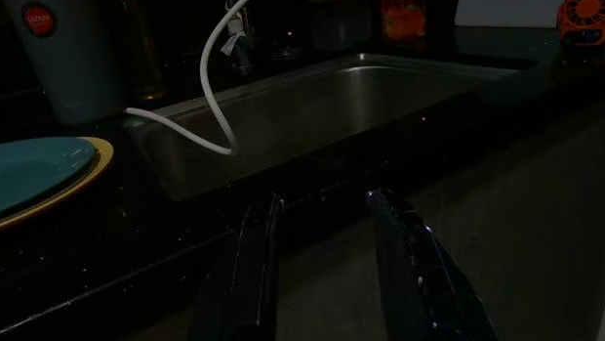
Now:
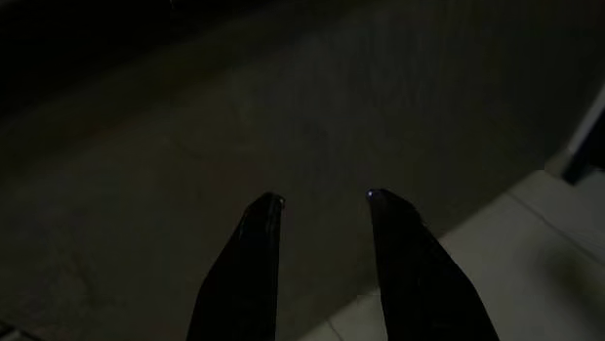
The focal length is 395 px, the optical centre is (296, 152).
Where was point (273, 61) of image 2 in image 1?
[287, 303]
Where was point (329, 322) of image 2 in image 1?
out of view
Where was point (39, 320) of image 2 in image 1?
out of view
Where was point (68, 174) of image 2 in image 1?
out of view
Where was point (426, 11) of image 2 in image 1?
hidden
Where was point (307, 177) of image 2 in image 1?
out of view
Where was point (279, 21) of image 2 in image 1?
[293, 273]
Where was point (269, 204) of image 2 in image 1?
on the gripper
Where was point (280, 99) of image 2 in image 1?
[292, 333]
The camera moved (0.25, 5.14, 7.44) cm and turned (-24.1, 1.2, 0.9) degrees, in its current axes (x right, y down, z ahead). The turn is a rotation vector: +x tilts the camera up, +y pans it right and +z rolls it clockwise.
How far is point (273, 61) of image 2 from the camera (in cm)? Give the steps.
Same point in image 1: (287, 303)
Lens distortion: small
With the camera's turn undone = (287, 303) rotated by (24.1, -1.2, -0.9) degrees = (280, 130)
Shift in y = 130 - 61 = 69 px
Pixels from centre = 130 - 152 = -22 px
Depth = (focal length * move down - pixels from centre * move ahead) / shift = (395 * 5.14 - (-22) * 7.44) / 69 = (2030.3 - (-163.68)) / 69 = 2193.98 / 69 = 31.8 cm
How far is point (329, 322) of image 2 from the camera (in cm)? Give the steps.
Same point in image 1: out of view, so can't triangulate
Estimated depth ~ 84.0 cm
